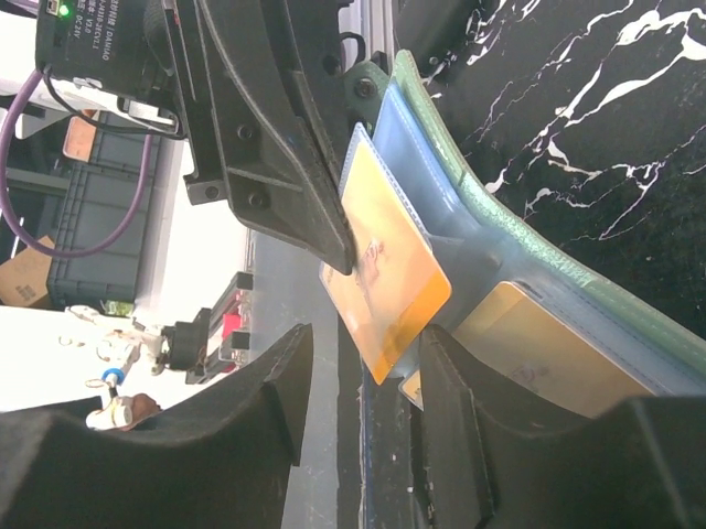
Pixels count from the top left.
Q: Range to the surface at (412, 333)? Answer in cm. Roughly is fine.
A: I'd say 14 cm.
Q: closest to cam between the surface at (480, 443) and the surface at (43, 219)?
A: The surface at (480, 443) is closer.
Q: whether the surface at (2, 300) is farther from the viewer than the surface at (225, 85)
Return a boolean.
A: True
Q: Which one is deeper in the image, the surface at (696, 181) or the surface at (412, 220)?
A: That's the surface at (696, 181).
